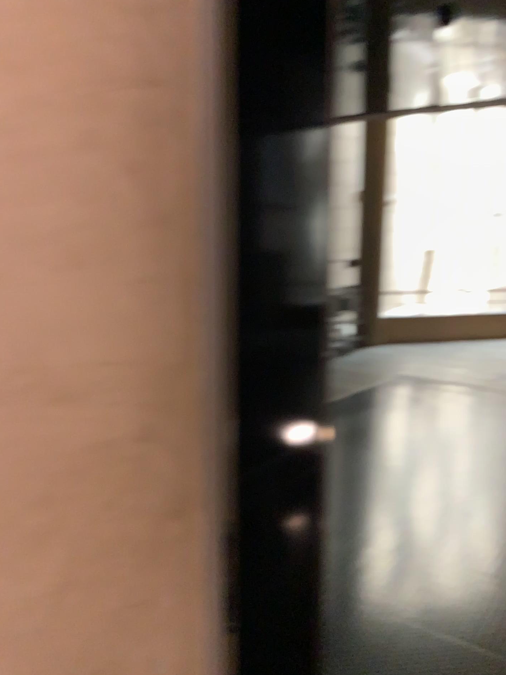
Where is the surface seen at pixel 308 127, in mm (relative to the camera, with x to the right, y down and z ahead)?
(94, -352, 971)

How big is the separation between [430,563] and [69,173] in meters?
2.84

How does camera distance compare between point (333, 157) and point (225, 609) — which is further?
point (333, 157)

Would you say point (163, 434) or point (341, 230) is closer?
point (163, 434)

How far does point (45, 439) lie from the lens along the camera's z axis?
2.16 ft

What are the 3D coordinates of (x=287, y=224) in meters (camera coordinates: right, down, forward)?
(0.06, -0.19, 0.97)

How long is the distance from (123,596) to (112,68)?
0.64 metres

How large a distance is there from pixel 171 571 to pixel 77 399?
295mm

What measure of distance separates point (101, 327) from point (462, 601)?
8.27 ft

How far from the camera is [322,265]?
3.37ft

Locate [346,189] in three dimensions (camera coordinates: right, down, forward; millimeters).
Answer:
(169, -267, 1046)

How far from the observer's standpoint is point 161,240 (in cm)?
71

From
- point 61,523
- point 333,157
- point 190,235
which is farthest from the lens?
point 333,157

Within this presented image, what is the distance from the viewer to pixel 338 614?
2.47 meters

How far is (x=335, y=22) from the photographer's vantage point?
0.96 m

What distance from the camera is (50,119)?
2.00ft

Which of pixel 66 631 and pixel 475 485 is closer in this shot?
pixel 66 631

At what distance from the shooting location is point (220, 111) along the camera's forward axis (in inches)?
28.7

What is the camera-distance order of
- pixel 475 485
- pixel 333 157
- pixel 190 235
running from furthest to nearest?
pixel 475 485, pixel 333 157, pixel 190 235

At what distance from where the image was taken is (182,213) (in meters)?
0.73

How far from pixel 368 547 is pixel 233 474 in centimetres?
249

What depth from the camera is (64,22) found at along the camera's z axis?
1.98ft

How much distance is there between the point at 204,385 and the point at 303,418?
1.00ft
